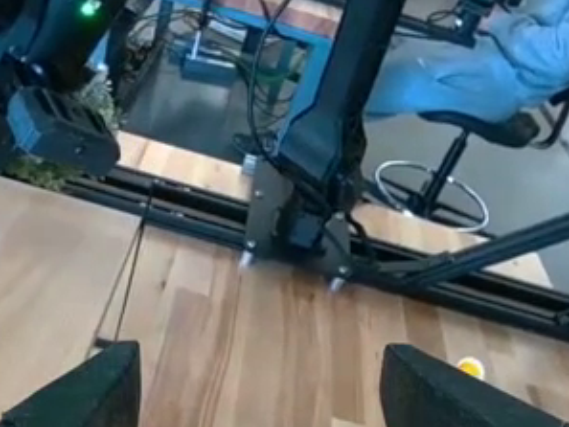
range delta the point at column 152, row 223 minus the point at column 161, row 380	17.2 centimetres
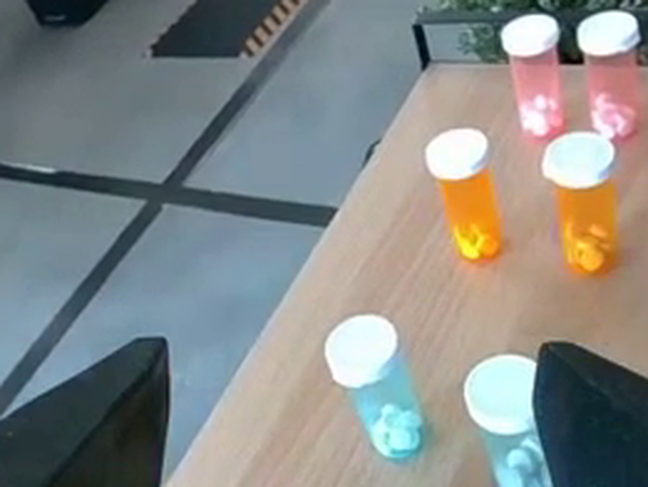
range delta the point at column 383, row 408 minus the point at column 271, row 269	-159.6 centimetres
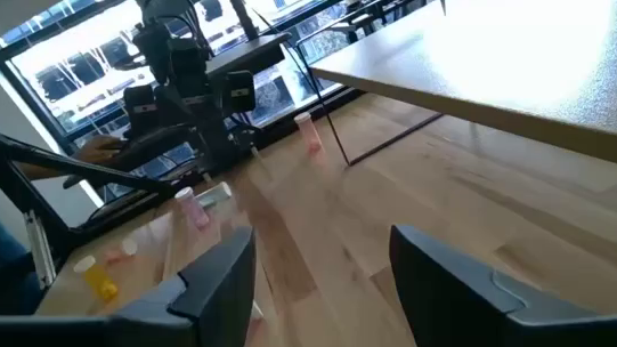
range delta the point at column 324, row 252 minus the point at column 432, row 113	-17.8 centimetres
